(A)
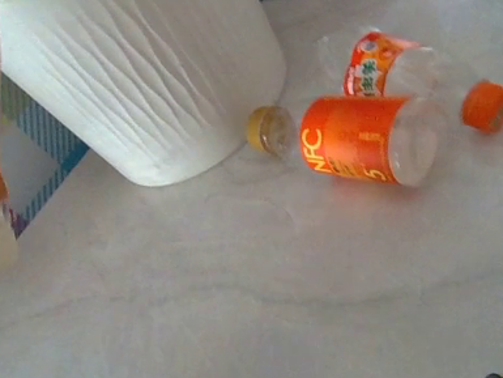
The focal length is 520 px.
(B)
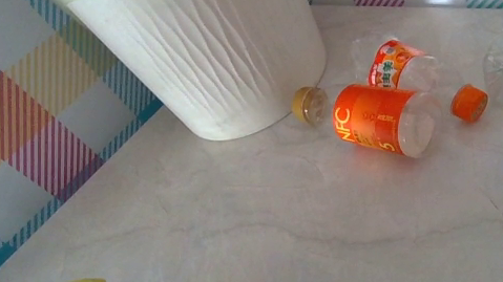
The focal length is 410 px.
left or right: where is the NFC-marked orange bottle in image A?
right

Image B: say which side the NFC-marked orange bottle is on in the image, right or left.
right

